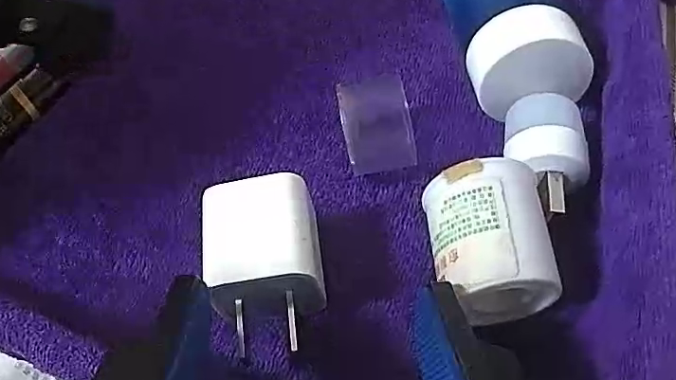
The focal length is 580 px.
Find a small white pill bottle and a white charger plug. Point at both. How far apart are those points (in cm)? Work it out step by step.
Small white pill bottle: at (485, 242), depth ≈ 12.0 cm
White charger plug: at (263, 246), depth ≈ 13.2 cm
Difference in the image plane ≈ 4.8 cm
Depth difference = 13.2 − 12.0 = 1.2 cm
Distance = √(difference in the image plane² + depth difference²) = √(4.8² + 1.2²) = 4.9 cm
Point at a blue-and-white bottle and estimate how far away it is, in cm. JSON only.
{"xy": [509, 3], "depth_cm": 15.5}
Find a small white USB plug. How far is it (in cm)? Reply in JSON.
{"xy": [547, 147], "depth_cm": 13.7}
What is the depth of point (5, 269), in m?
0.17
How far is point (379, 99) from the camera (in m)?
0.15
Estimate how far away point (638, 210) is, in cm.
11.7
